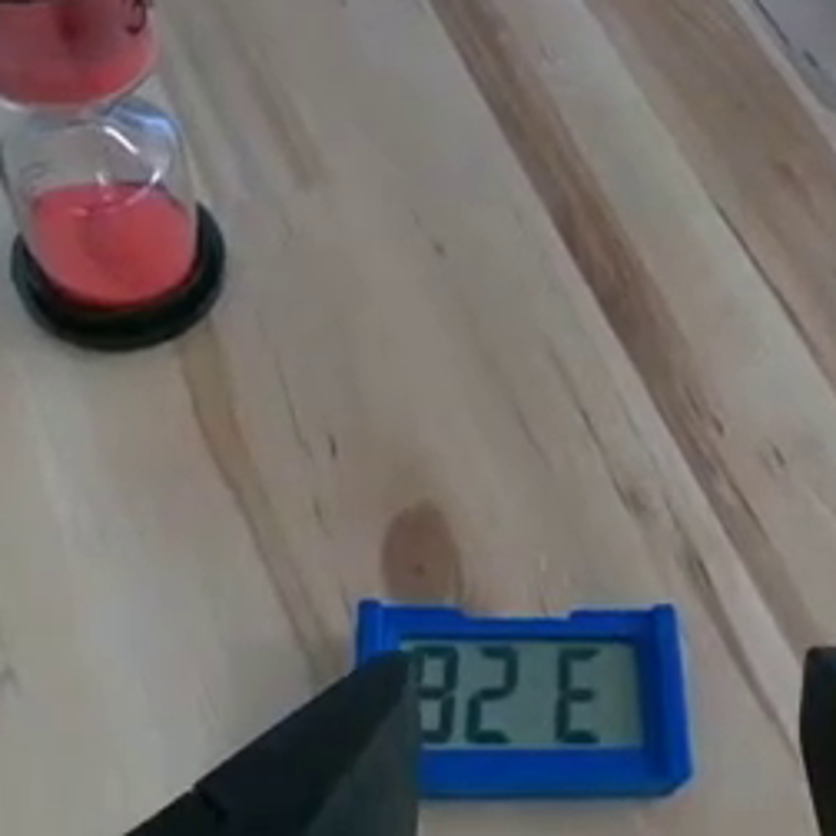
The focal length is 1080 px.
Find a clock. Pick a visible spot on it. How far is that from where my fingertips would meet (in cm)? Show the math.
Where the fingertips would meet: at (632, 686), depth ~ 10.9 cm
Clock: at (532, 698), depth ~ 20.3 cm
Ahead = object depth - fingertip depth = 20.3 - 10.9 = 9.4 cm
Right of the fingertips ~ -1.0 cm
Down from the fingertips ~ 1.8 cm
Total distance = sqrt(ahead**2 + right**2 + down**2) = sqrt(9.4**2 + (-1.0)**2 + 1.8**2) = 9.6 cm
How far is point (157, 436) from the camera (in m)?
0.230
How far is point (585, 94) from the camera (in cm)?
29.6
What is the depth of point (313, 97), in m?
0.281
